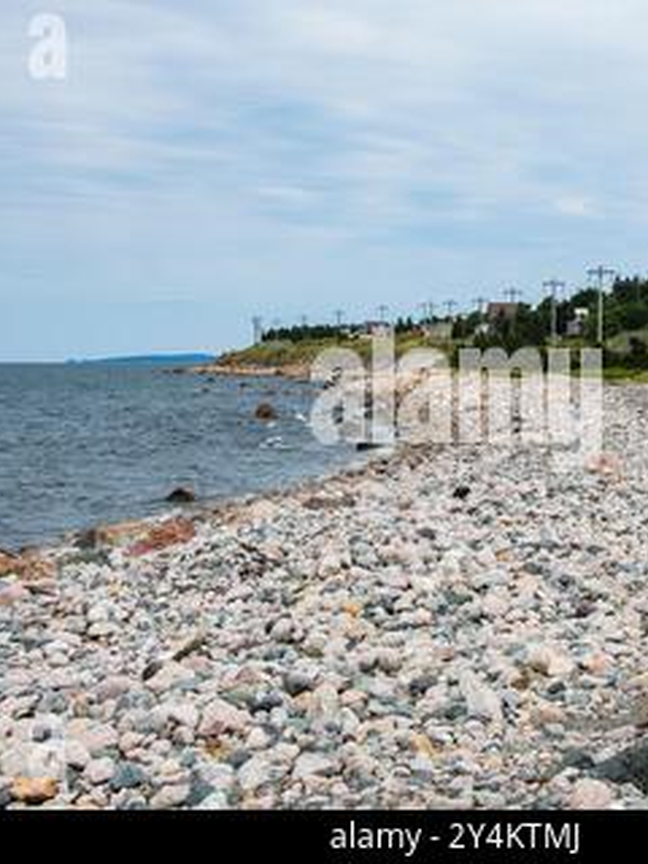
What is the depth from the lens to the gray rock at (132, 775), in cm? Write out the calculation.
Edge pixels: (110, 778), (149, 778)
Real size across the view ≈ 27.6 cm
Size in pixels = 149 - 110 = 39 px
Focal length ≈ 1140 px
Distance from the camera = focal length × real size / size in pixels = 1140 × 27.6 / 39 = 806.8 cm
